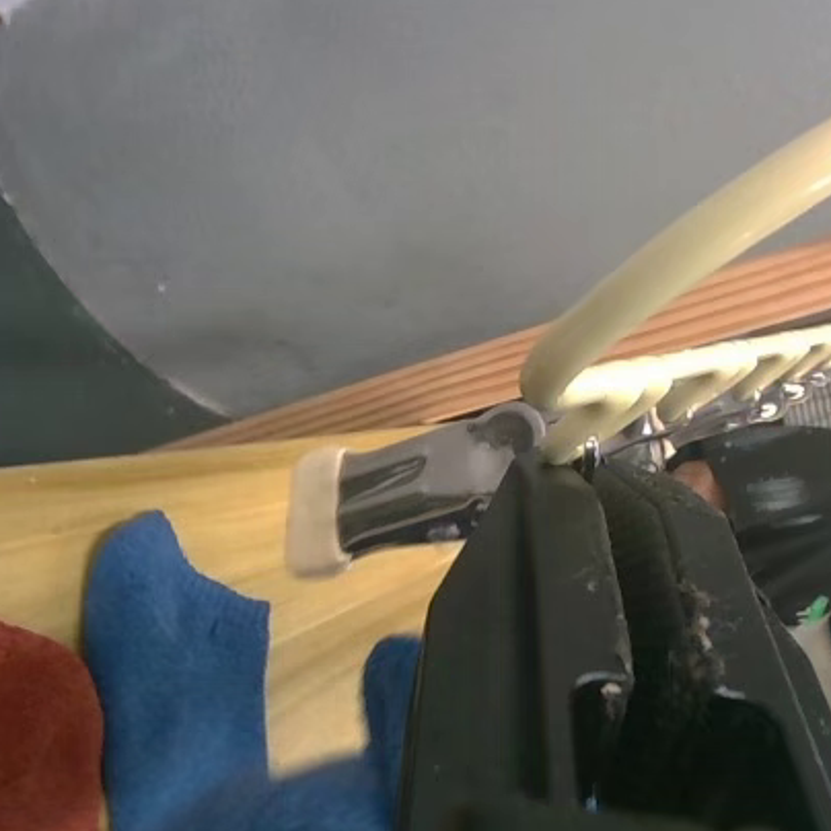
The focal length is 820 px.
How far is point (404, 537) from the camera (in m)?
0.119
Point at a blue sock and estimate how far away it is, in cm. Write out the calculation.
Position in the image: (175, 646)
Endpoints: (96, 691), (263, 666)
Span in pixels = sqrt((263 - 96)^2 + (691 - 666)^2) = 169 px
Physical span ≈ 5.9 cm
Distance = focal length * physical span / span in pixels = 820 * 5.9 / 169 = 28.6 cm
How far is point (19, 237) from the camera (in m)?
1.014
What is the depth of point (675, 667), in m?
0.065
